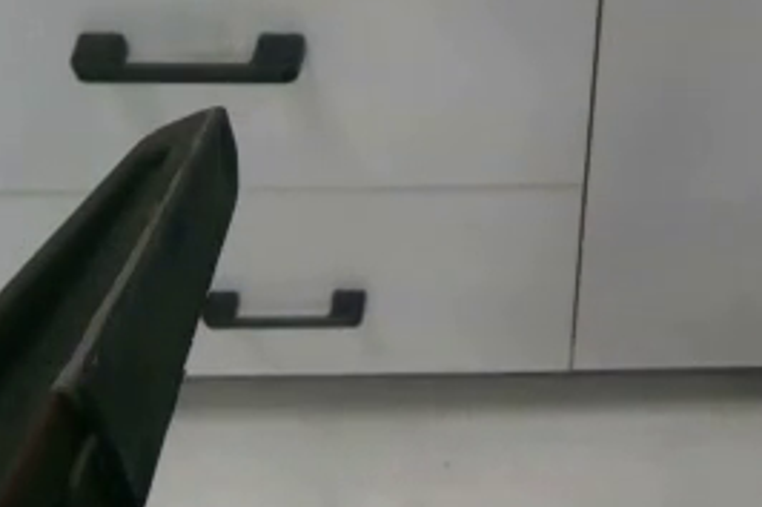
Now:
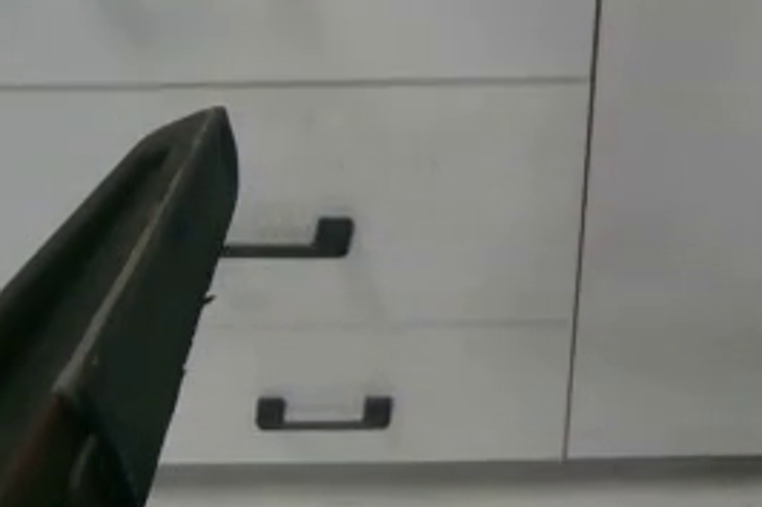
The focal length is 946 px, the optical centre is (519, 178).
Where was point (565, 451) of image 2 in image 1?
[572, 361]
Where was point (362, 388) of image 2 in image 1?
[331, 280]
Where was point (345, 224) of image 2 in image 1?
[296, 45]
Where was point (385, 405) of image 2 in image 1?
[357, 300]
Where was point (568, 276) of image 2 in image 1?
[579, 123]
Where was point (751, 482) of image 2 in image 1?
out of view
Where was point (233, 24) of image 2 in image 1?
out of view
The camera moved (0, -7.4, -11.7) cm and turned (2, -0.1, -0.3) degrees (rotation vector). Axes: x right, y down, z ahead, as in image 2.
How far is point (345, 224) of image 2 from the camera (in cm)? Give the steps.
Same point in image 1: (296, 45)
Lens distortion: small
Corrected for the turn = (296, 45) rotated by (-2, 0.1, 0.3) degrees = (299, 77)
Parallax in y = 77 − 224 = -147 px
Pixels from centre = 77 − 178 = -101 px
Depth = (focal length × move down − pixels from centre × move ahead) ÷ parallax = (946 × (-7.4) − (-101) × (-11.7)) ÷ (-147) = (-7000.4 − 1181.7) ÷ (-147) = -8182.1 ÷ (-147) = 55.7 cm
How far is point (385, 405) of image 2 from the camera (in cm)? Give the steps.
Same point in image 1: (357, 300)
Lens distortion: small
Corrected for the turn = (357, 300) rotated by (-2, 0.1, 0.3) degrees = (357, 333)
Parallax in y = 333 − 405 = -72 px
Pixels from centre = 333 − 178 = 155 px
Depth = (focal length × move down − pixels from centre × move ahead) ÷ parallax = (946 × (-7.4) − 155 × (-11.7)) ÷ (-72) = (-7000.4 − (-1813.5)) ÷ (-72) = -5186.9 ÷ (-72) = 72.0 cm
